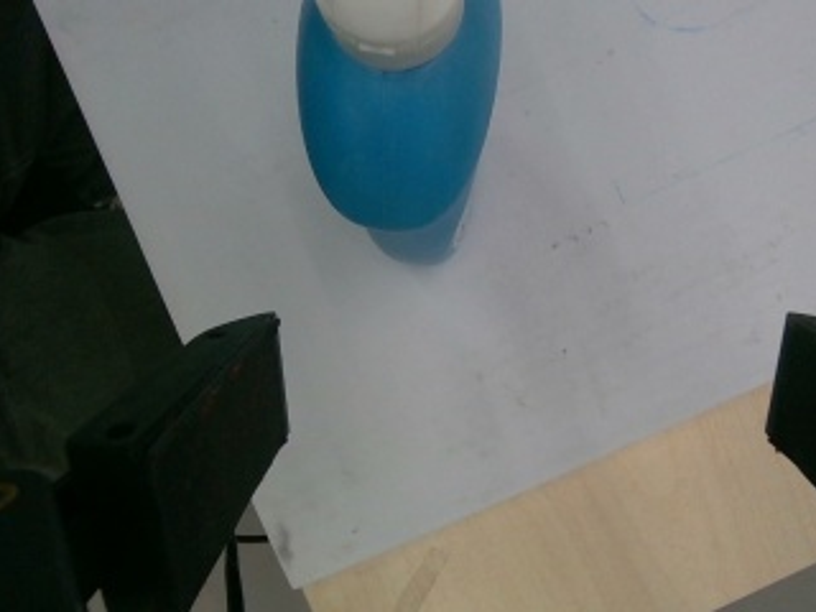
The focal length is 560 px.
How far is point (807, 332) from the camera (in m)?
0.087
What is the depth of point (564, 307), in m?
0.306
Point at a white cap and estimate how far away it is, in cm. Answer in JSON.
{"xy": [391, 26], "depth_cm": 11.7}
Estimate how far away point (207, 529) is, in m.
0.071
